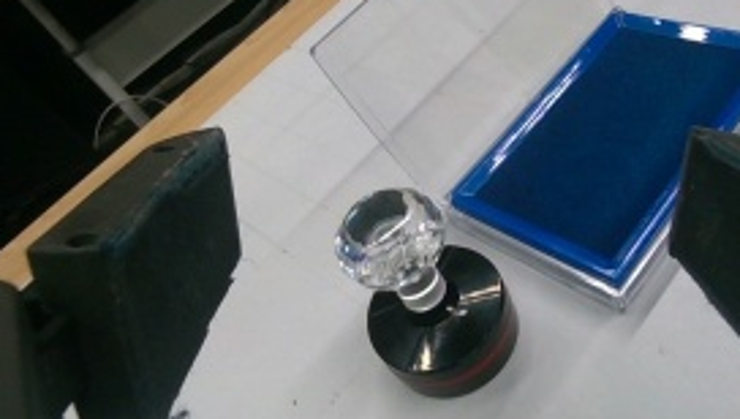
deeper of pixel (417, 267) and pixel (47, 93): pixel (47, 93)
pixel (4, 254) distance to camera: 18 inches
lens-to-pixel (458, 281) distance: 8 inches
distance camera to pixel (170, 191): 3 inches
